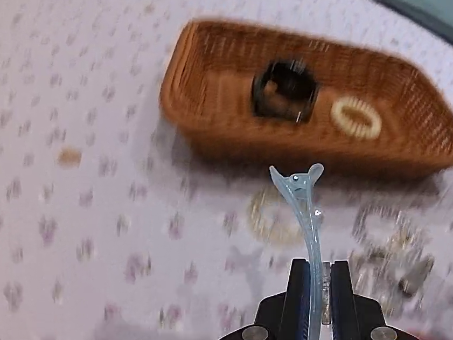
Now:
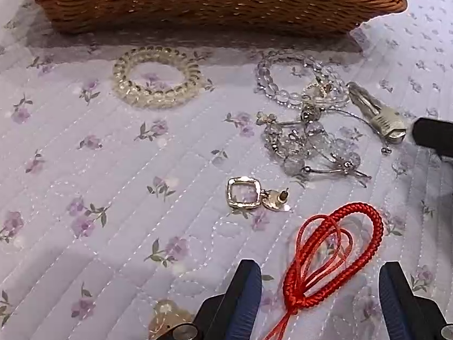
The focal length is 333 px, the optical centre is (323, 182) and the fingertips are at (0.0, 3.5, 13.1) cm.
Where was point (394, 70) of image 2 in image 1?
out of view
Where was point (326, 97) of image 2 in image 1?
[404, 248]
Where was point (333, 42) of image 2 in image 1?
[416, 184]
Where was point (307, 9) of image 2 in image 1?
[398, 166]
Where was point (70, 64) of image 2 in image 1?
[211, 194]
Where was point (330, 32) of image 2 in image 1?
[415, 177]
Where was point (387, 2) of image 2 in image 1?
out of view
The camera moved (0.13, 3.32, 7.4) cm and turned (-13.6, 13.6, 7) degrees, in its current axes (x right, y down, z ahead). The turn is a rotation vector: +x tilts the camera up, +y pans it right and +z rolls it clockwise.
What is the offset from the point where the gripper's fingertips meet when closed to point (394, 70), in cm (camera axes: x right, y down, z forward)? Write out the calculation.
In image 1: out of view, so can't triangulate
Depth ≈ 27.3 cm
Right of the camera ≈ 6.2 cm
Down from the camera ≈ -9.7 cm
Offset = (right, down, depth) − fingertips = (6.2, -9.7, 27.3) − (0.0, 3.5, 13.1) = (6.2, -13.2, 14.2) cm
Between the fingers? no
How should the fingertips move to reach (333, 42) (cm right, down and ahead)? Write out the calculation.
In image 1: (416, 184)
Lens distortion: too large to triangulate
Depth ≈ 26.2 cm
Right of the camera ≈ 0.9 cm
Down from the camera ≈ -11.8 cm
Offset = (right, down, depth) − fingertips = (0.9, -11.8, 26.2) − (0.0, 3.5, 13.1) = (0.9, -15.3, 13.1) cm
Between the fingers? no
